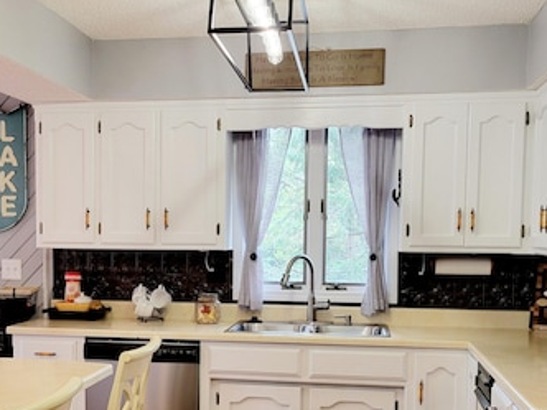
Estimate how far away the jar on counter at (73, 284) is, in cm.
440.2
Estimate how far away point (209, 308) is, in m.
4.223
